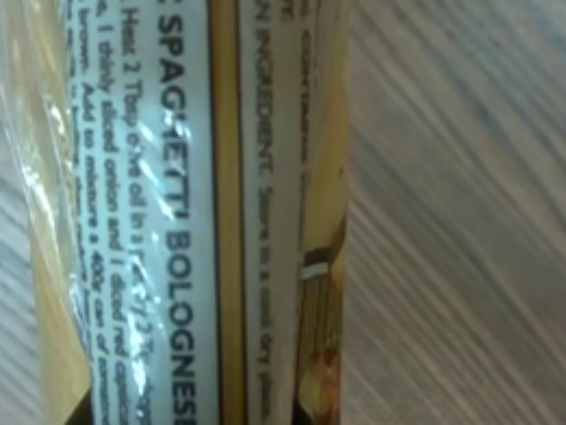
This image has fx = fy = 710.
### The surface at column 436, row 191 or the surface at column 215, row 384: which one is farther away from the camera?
The surface at column 436, row 191

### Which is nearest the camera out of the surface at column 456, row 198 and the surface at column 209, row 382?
The surface at column 209, row 382

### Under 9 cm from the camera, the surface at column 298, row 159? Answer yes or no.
Yes

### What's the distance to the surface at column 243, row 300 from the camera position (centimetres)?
6.2 cm

